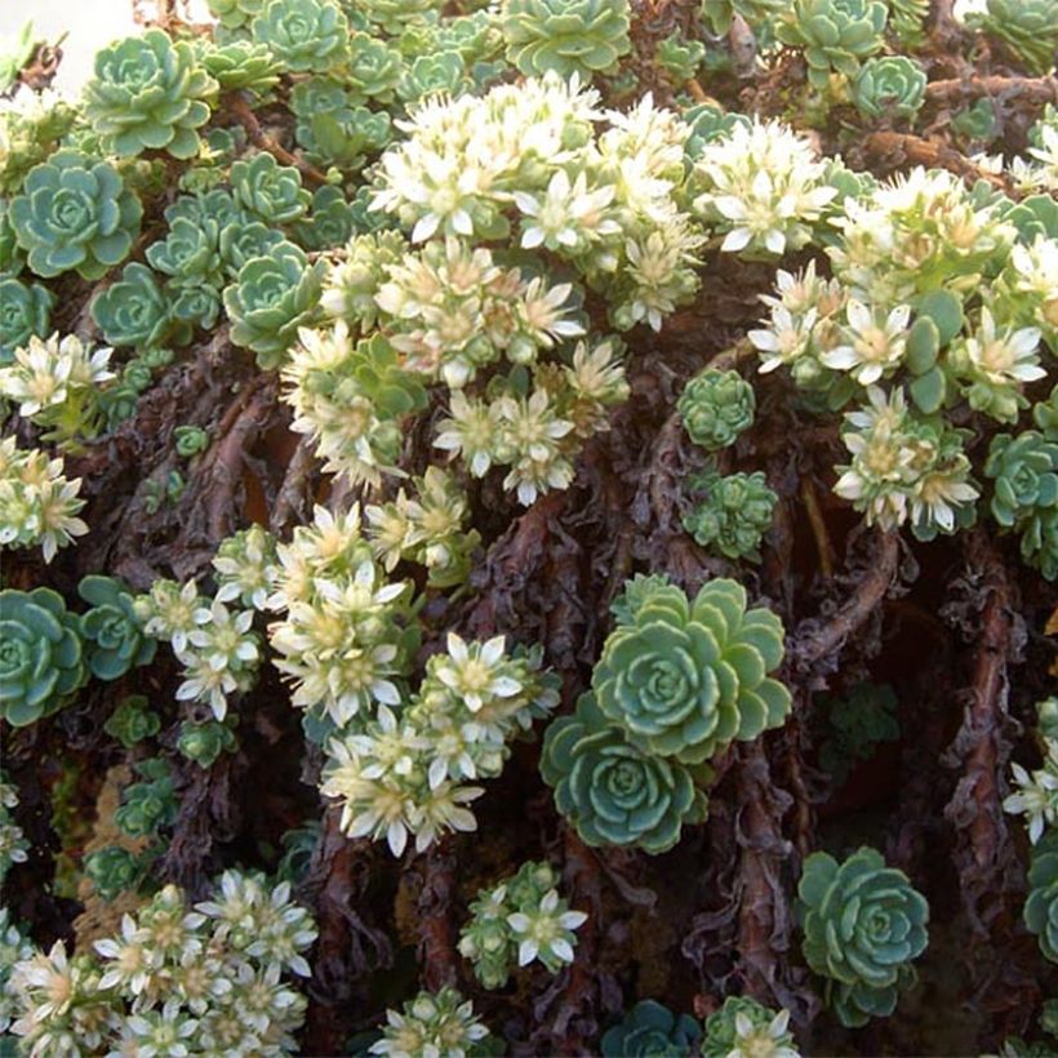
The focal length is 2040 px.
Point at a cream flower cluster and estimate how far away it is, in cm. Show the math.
Location: (552, 186)
Edge pixels: (398, 124), (699, 235)
Size in the image = √((699 - 398)² + (235 - 124)²) = 321 px
True size ≈ 6.2 cm
Depth = focal length · true size / size in the image = 2040 · 6.2 / 321 = 39.4 cm
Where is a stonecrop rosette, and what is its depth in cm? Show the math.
Location: (690, 671)
Edge pixels: (592, 687), (781, 656)
Size in the image = √((781 - 592)² + (687 - 656)²) = 192 px
True size ≈ 3.5 cm
Depth = focal length · true size / size in the image = 2040 · 3.5 / 192 = 37.2 cm
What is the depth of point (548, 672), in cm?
39.5
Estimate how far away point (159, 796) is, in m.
0.427
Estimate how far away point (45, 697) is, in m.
0.418
